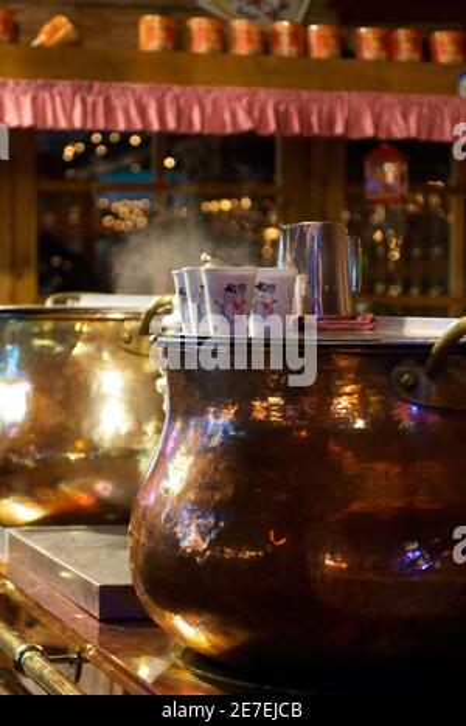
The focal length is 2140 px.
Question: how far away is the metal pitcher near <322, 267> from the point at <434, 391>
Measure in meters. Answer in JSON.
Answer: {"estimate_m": 0.39}

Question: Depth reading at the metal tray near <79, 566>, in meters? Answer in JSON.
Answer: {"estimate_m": 3.33}

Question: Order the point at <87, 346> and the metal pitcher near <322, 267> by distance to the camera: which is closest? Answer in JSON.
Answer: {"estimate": "metal pitcher near <322, 267>"}

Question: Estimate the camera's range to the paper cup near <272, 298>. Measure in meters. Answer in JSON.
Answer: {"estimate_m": 2.86}

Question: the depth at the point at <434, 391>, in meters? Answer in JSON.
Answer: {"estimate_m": 2.65}

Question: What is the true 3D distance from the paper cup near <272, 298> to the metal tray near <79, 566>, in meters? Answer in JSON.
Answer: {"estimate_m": 0.69}

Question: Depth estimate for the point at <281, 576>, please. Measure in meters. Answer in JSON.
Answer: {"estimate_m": 2.65}

